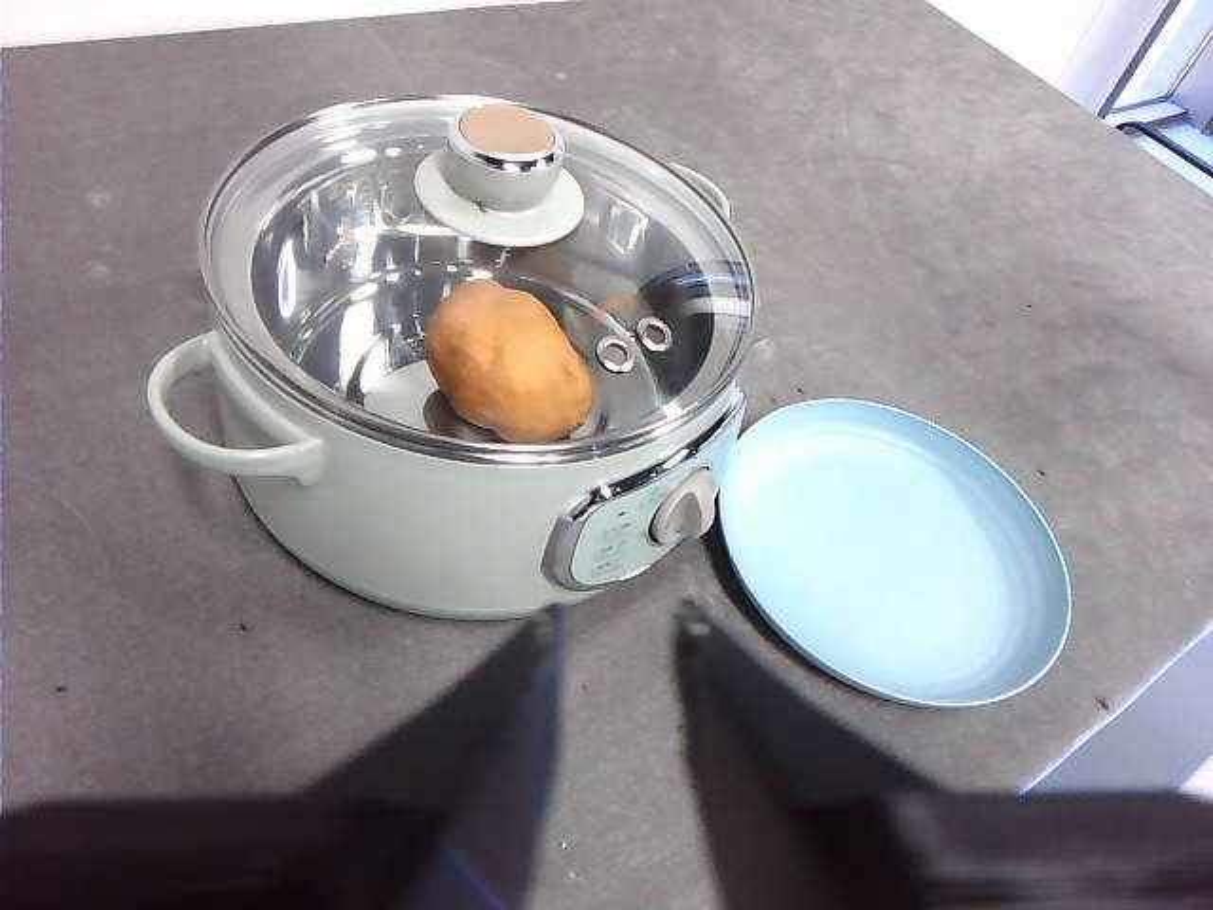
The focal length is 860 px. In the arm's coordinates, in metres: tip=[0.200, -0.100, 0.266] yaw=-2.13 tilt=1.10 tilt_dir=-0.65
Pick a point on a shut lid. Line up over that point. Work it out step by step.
Shut lid: at (474, 247)
Going straight down, the gripper lands: below the picture
Offset right in the picture ≈ -0.044 m
Offset up in the picture ≈ 0.236 m
Picture right, in the arm's axes = (cos(yaw), sin(yaw)) = (cos(-2.13), sin(-2.13)) = (-0.531, -0.848)
Picture up, in the arm's axes = (-sin(yaw), cos(yaw)) = (0.848, -0.531)
Move = offset right * picture right + offset up * picture up = -0.044 * (-0.531, -0.848) + 0.236 * (0.848, -0.531) = (0.223, -0.088) m
Target = tip + move = (0.200, -0.100) + (0.223, -0.088) = (0.423, -0.188) m
Distance to move = sqrt(0.223^2 + (-0.088)^2) = 0.240 m
Lined up before moving (within 0.02 m)? 0.240 >= 0.02, so no
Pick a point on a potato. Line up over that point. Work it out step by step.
Potato: at (506, 361)
Going straight down, the gripper lands: below the picture
Offset right in the picture ≈ -0.026 m
Offset up in the picture ≈ 0.224 m
Picture right, in the arm's axes = (cos(yaw), sin(yaw)) = (cos(-2.13), sin(-2.13)) = (-0.531, -0.848)
Picture up, in the arm's axes = (-sin(yaw), cos(yaw)) = (0.848, -0.531)
Move = offset right * picture right + offset up * picture up = -0.026 * (-0.531, -0.848) + 0.224 * (0.848, -0.531) = (0.204, -0.097) m
Target = tip + move = (0.200, -0.100) + (0.204, -0.097) = (0.404, -0.197) m
Distance to move = sqrt(0.204^2 + (-0.097)^2) = 0.226 m
Lined up before moving (within 0.02 m)? 0.226 >= 0.02, so no
